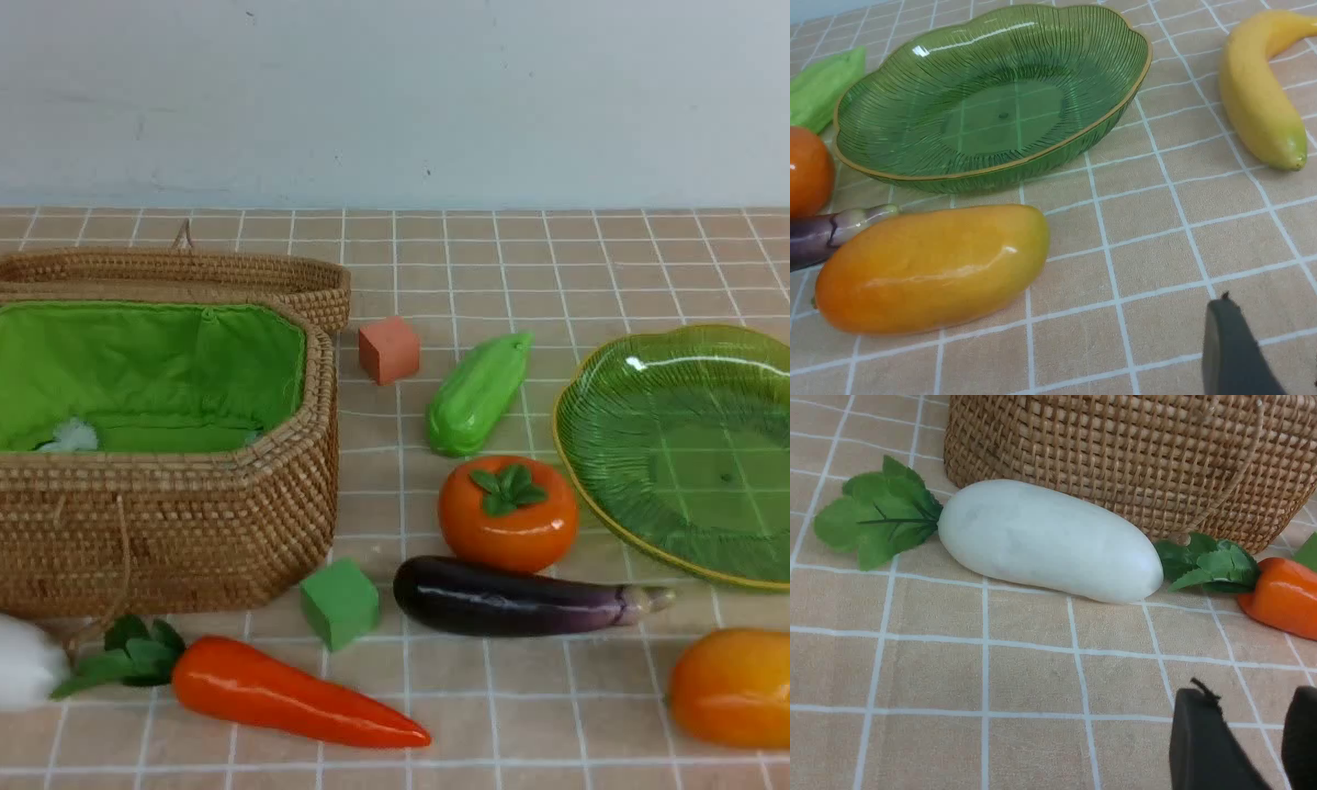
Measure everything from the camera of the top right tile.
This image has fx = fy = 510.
| the mango at pixel [932, 267] width (real) | 2.4 inches. |
| depth at the mango at pixel [932, 267] | 9.8 inches. |
| max dimension of the mango at pixel [932, 267] | 4.6 inches. |
